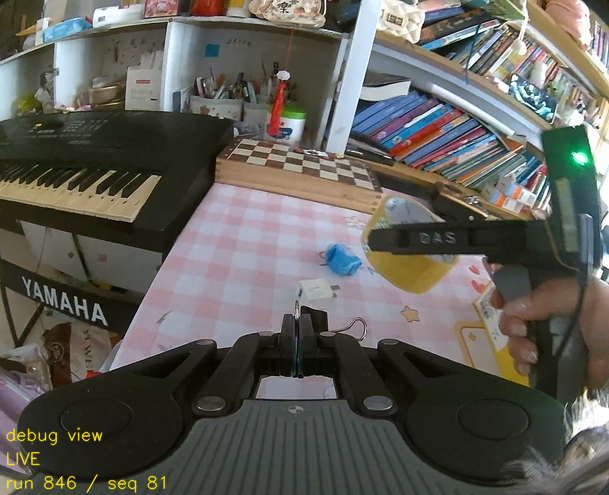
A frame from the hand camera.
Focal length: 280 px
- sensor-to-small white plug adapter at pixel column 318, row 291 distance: 0.285 metres
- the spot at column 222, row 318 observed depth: 0.266 metres
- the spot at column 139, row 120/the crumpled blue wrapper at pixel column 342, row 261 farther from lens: The spot at column 139, row 120
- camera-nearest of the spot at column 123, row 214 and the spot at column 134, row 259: The spot at column 123, row 214
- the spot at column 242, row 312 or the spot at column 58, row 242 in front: The spot at column 242, row 312
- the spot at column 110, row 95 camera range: 0.597 metres
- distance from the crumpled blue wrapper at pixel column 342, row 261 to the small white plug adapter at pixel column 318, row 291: 0.071 metres
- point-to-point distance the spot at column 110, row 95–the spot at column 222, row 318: 0.764 metres
